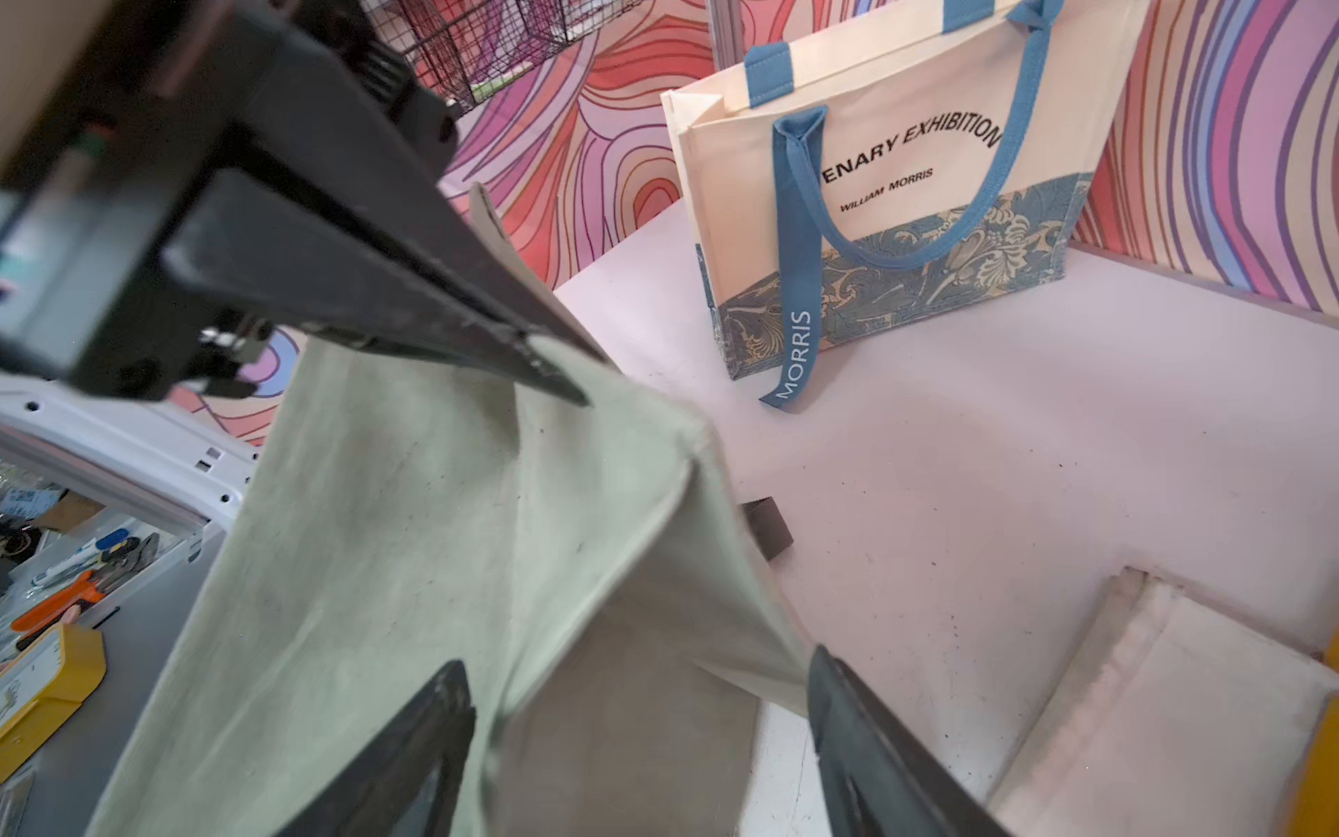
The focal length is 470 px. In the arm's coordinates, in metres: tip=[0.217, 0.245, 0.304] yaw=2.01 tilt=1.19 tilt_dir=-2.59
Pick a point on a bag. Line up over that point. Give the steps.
Bag: pixel (909, 134)
Going straight down, the gripper lands at: (764, 799)
Offset right in the image ≈ 0.192 m
Offset up in the image ≈ 0.390 m
Image right, in the arm's axes = (cos(yaw), sin(yaw)) = (cos(2.01), sin(2.01)) = (-0.425, 0.905)
Image up, in the arm's axes = (-sin(yaw), cos(yaw)) = (-0.905, -0.425)
Move = offset right * image right + offset up * image up = 0.192 * (-0.425, 0.905) + 0.390 * (-0.905, -0.425) = (-0.435, 0.008) m
Target = tip + move = (0.217, 0.245) + (-0.435, 0.008) = (-0.218, 0.253) m
Length of the move = sqrt((-0.435)^2 + 0.008^2) = 0.435 m
Already lined up (within 0.02 m)? 0.435 >= 0.02, so no
